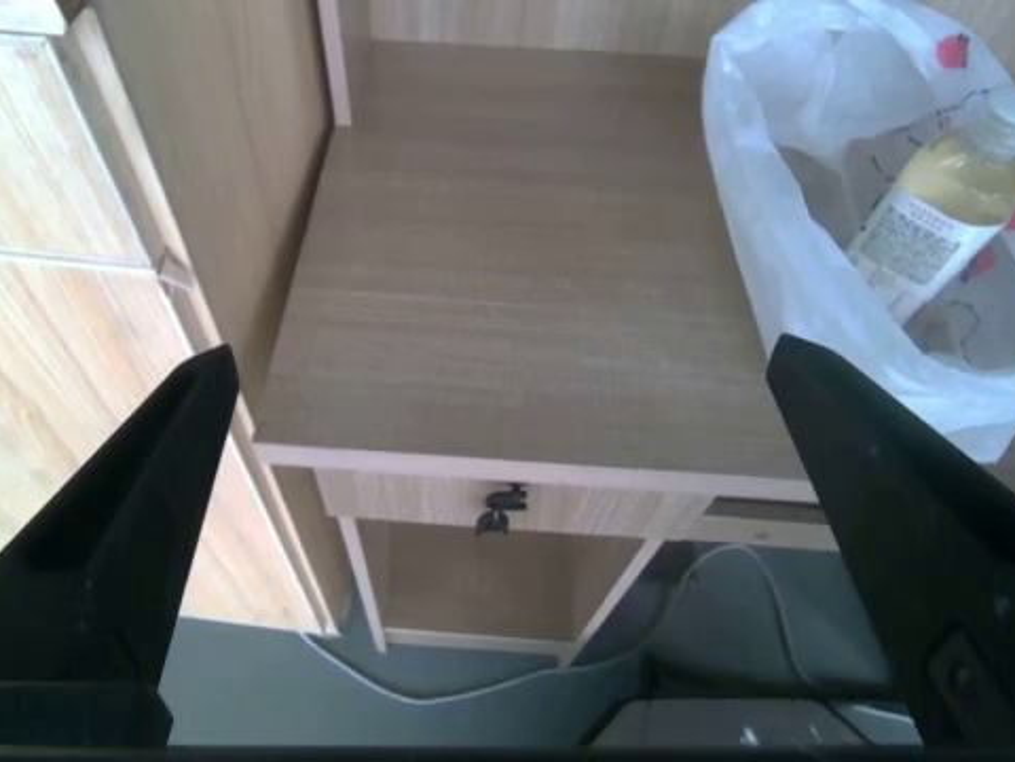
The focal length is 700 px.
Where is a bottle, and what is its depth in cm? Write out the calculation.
Position in the image: (958, 191)
Opposite edges: (916, 153), (997, 230)
Span in pixels = √((997 − 916)² + (230 − 153)²) = 112 px
Real span ≈ 6.1 cm
Depth = focal length × real span / span in pixels = 700 × 6.1 / 112 = 38.1 cm
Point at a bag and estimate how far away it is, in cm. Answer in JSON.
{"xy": [842, 77], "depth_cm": 49.9}
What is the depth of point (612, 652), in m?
1.010
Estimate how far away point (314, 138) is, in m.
0.573
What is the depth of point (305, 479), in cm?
67.4
